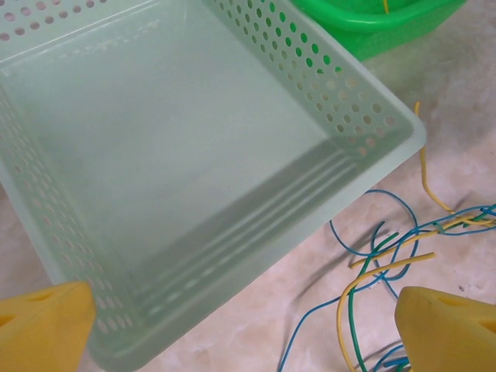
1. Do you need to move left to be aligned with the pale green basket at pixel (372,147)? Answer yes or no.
No
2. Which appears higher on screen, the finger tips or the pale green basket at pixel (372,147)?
The pale green basket at pixel (372,147)
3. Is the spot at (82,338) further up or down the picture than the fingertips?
Down
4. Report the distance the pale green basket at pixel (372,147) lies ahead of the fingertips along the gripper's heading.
Around 18.3 cm
